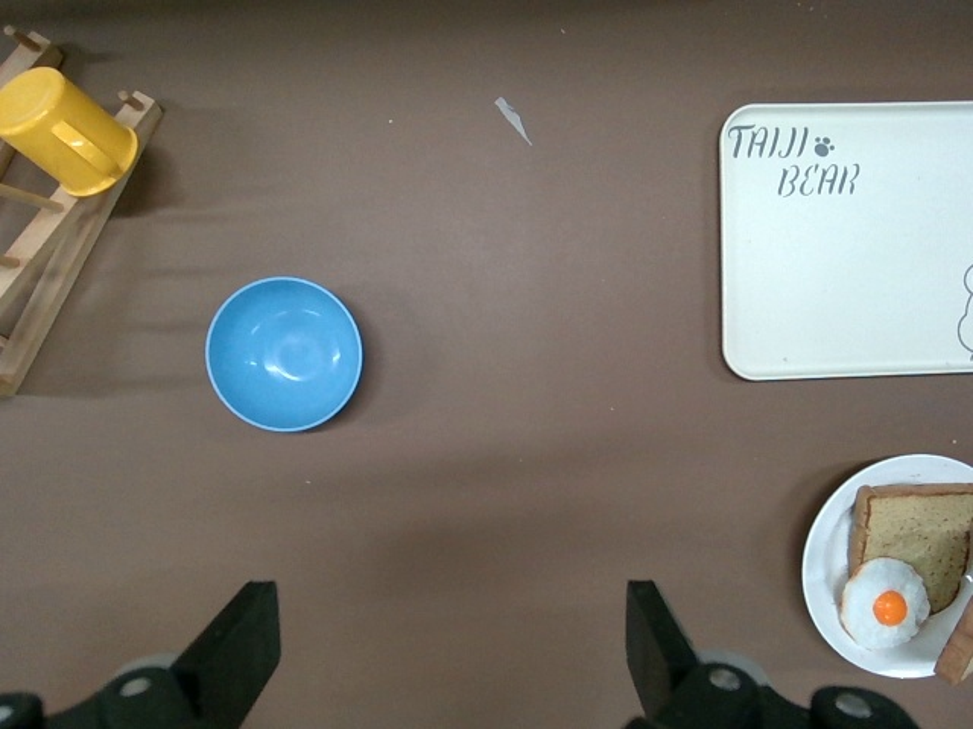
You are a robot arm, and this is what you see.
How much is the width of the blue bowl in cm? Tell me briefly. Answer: Just about 13 centimeters.
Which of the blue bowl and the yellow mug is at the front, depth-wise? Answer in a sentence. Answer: It's the yellow mug.
